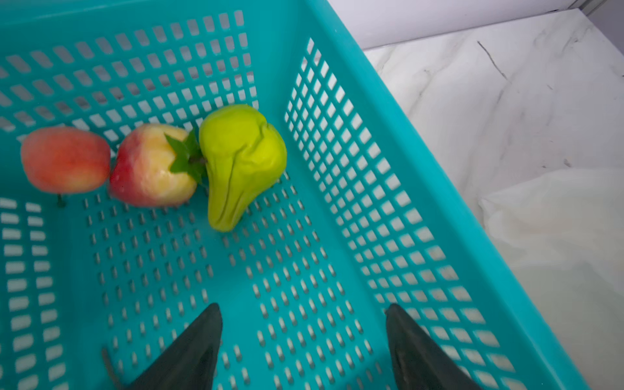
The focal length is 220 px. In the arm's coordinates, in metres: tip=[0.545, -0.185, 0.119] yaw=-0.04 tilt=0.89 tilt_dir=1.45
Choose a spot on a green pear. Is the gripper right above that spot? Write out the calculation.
Green pear: pixel (241, 161)
Going straight down, the gripper lands at: (293, 308)
Gap right in the image ≈ -0.041 m
Gap up in the image ≈ 0.091 m
Image right, in the arm's axes = (cos(yaw), sin(yaw)) = (cos(-0.04), sin(-0.04)) = (0.999, -0.040)
Image up, in the arm's axes = (-sin(yaw), cos(yaw)) = (0.040, 0.999)
Move = gap right × image right + gap up × image up = -0.041 × (0.999, -0.040) + 0.091 × (0.040, 0.999) = (-0.037, 0.093) m
New position = tip + move = (0.545, -0.185) + (-0.037, 0.093) = (0.508, -0.092) m
Distance to move = √((-0.037)² + 0.093²) = 0.100 m
Lined up (within 0.02 m)? 0.100 ≥ 0.02, so no
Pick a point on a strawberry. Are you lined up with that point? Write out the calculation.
Strawberry: pixel (151, 168)
Going straight down, the gripper lands at: (293, 308)
Gap right in the image ≈ -0.100 m
Gap up in the image ≈ 0.083 m
Image right, in the arm's axes = (cos(yaw), sin(yaw)) = (cos(-0.04), sin(-0.04)) = (0.999, -0.040)
Image up, in the arm's axes = (-sin(yaw), cos(yaw)) = (0.040, 0.999)
Move = gap right × image right + gap up × image up = -0.100 × (0.999, -0.040) + 0.083 × (0.040, 0.999) = (-0.097, 0.087) m
New position = tip + move = (0.545, -0.185) + (-0.097, 0.087) = (0.448, -0.098) m
Distance to move = √((-0.097)² + 0.087²) = 0.130 m
Lined up (within 0.02 m)? 0.130 ≥ 0.02, so no
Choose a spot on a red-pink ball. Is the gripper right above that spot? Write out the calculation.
Red-pink ball: pixel (64, 158)
Going straight down, the gripper lands at: (293, 308)
Gap right in the image ≈ -0.146 m
Gap up in the image ≈ 0.082 m
Image right, in the arm's axes = (cos(yaw), sin(yaw)) = (cos(-0.04), sin(-0.04)) = (0.999, -0.040)
Image up, in the arm's axes = (-sin(yaw), cos(yaw)) = (0.040, 0.999)
Move = gap right × image right + gap up × image up = -0.146 × (0.999, -0.040) + 0.082 × (0.040, 0.999) = (-0.143, 0.088) m
New position = tip + move = (0.545, -0.185) + (-0.143, 0.088) = (0.402, -0.097) m
Distance to move = √((-0.143)² + 0.088²) = 0.168 m
Lined up (within 0.02 m)? 0.168 ≥ 0.02, so no
